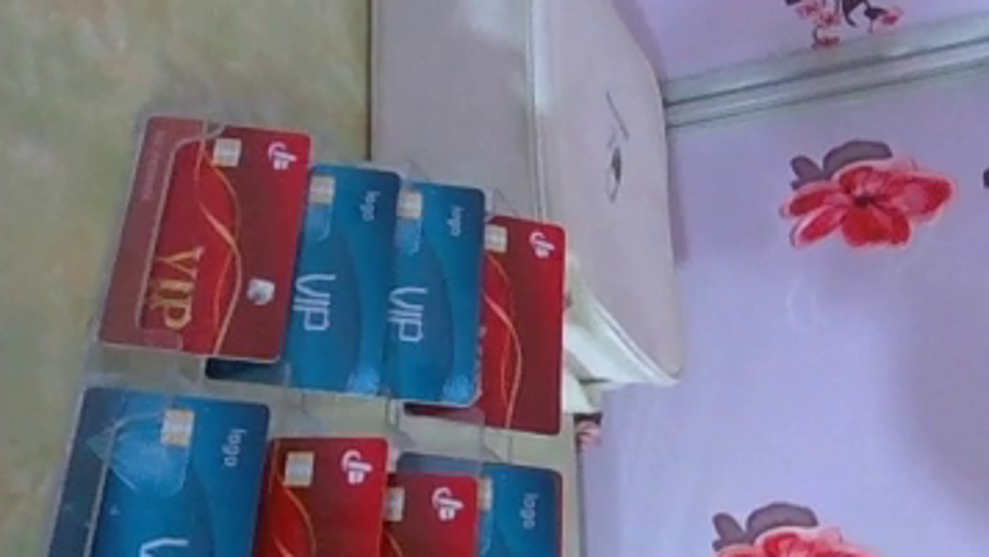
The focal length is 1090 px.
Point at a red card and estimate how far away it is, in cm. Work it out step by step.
Position in the image: (217, 203)
Opposite edges: (124, 226), (294, 251)
Span in the image = sqrt((294 - 124)^2 + (251 - 226)^2) = 172 px
Real span ≈ 5.4 cm
Depth = focal length * real span / span in the image = 1090 * 5.4 / 172 = 34.2 cm
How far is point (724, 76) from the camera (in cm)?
84.7
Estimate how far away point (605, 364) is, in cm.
60.6
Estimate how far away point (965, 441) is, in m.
0.75
